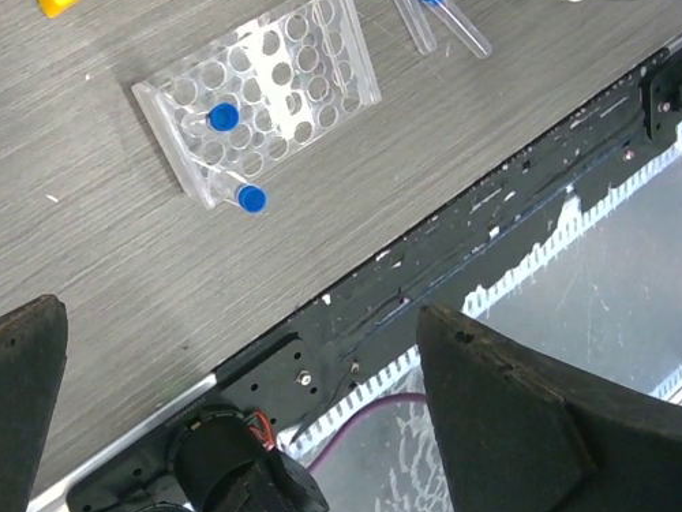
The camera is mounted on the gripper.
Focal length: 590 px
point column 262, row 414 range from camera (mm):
447
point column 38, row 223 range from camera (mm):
308
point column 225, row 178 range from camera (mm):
359
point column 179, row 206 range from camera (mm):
357
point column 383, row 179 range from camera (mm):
450
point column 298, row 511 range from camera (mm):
311
